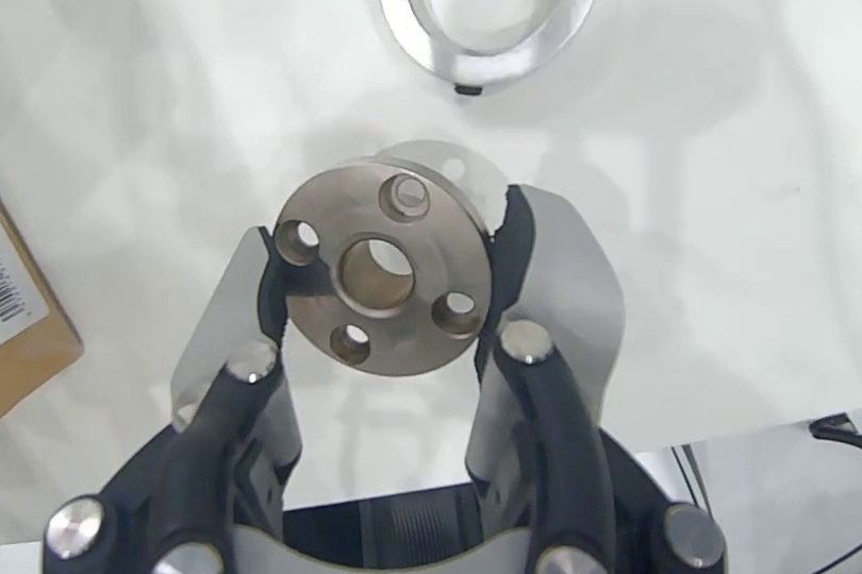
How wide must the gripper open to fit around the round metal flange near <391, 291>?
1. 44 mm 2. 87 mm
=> 1
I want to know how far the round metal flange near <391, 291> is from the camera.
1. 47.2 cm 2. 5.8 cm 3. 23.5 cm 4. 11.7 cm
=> 4
